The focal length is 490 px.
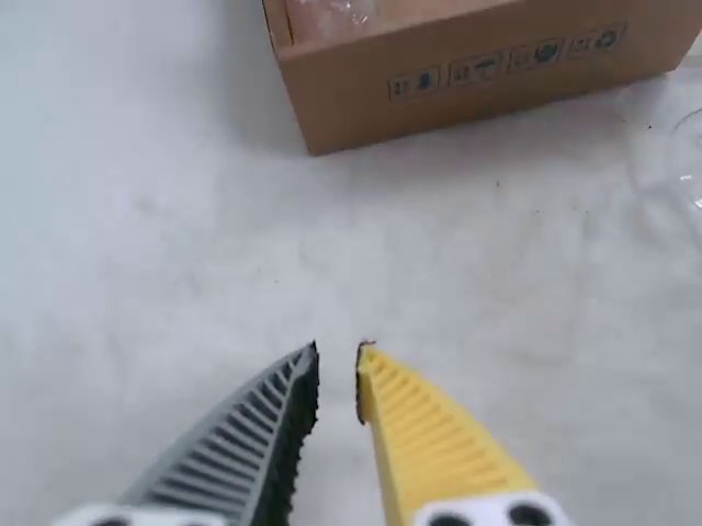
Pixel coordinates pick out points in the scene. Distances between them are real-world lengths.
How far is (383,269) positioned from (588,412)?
0.081 meters

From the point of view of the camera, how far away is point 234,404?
102 millimetres

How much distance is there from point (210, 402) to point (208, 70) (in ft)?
0.502

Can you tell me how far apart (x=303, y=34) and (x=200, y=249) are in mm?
112

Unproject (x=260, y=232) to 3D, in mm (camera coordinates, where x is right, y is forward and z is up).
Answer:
(-36, 193, 12)

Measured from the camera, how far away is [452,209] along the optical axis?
0.189m

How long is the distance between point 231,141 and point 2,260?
10.4 cm

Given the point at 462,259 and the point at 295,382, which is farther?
the point at 462,259

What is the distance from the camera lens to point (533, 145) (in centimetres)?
19.7

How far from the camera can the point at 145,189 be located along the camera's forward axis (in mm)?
208

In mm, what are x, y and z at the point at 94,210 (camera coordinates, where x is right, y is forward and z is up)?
(-107, 206, 22)

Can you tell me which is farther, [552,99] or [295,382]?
[552,99]

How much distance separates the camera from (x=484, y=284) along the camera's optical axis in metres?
0.175

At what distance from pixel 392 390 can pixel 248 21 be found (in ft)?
0.676

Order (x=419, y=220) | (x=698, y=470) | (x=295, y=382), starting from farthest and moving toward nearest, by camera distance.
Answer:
(x=419, y=220) → (x=698, y=470) → (x=295, y=382)

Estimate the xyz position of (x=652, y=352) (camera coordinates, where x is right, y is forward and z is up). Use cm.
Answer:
(9.7, 16.0, -2.8)

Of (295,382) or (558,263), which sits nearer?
(295,382)

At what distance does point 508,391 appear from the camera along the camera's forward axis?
16.0 centimetres

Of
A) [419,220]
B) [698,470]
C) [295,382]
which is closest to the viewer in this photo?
[295,382]

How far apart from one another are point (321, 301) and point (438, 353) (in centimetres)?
4.5

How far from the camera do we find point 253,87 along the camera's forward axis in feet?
0.739

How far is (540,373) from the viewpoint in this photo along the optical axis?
0.528 ft

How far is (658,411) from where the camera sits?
153mm
